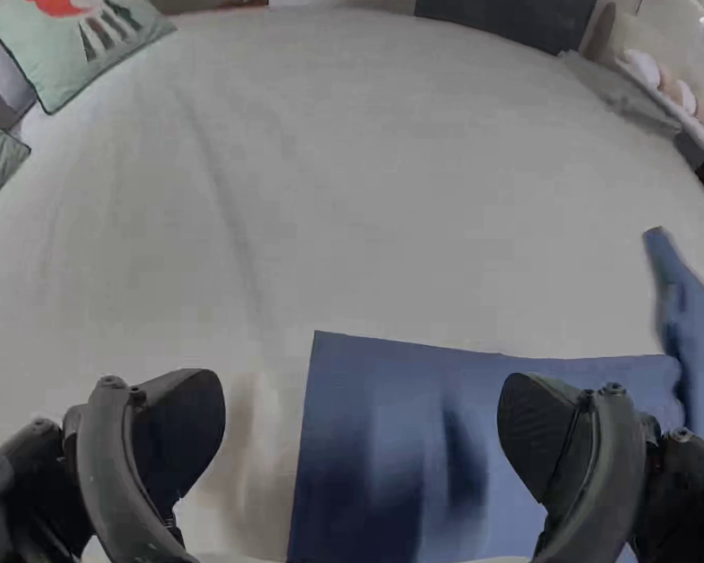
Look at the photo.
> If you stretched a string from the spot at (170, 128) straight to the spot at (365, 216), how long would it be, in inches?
~9.9 inches
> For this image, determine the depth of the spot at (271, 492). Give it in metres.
~0.127 metres
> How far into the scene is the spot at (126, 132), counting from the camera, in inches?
~10.2 inches
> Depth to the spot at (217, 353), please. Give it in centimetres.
~16.1 centimetres
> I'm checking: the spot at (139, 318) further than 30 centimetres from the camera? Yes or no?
no
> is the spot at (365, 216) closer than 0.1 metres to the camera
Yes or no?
no
